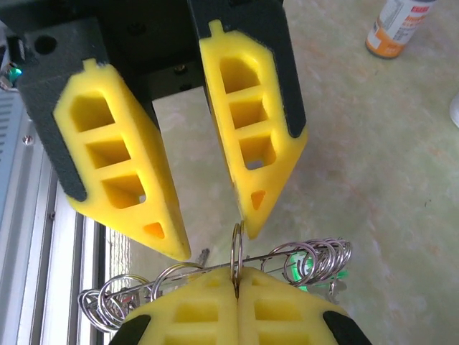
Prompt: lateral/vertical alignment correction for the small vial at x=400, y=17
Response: 20.9cm right; 10.3cm up

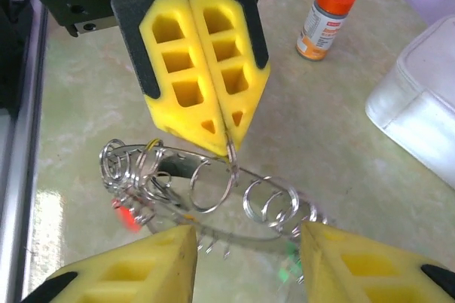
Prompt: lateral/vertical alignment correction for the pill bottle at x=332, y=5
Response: 11.9cm right; 5.0cm up

